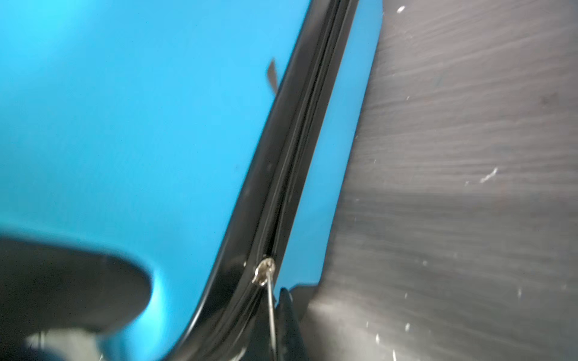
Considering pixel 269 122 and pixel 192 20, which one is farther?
pixel 269 122

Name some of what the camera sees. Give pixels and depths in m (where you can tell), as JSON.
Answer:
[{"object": "black zipper band", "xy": [300, 149]}, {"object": "slider", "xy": [264, 274], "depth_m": 0.093}]

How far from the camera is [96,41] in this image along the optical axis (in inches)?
1.88

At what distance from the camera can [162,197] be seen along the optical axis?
60 mm

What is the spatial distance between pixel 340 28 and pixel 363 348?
20.0 centimetres

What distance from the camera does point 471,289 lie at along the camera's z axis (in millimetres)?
131

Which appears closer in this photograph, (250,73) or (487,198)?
(250,73)

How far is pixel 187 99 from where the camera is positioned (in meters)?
0.06

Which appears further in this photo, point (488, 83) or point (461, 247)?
point (488, 83)

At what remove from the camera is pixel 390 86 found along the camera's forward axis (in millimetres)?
216

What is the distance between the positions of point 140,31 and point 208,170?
4.1 cm

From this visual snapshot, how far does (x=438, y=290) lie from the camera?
0.453ft

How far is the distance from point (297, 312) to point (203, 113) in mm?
146

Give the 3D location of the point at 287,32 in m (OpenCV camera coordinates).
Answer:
(-0.001, -0.064, 0.094)

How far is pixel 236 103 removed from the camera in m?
0.08

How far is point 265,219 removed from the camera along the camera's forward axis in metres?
0.09

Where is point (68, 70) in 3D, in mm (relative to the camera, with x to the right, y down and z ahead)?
(-52, -24, 45)

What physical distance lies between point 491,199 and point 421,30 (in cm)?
17.7
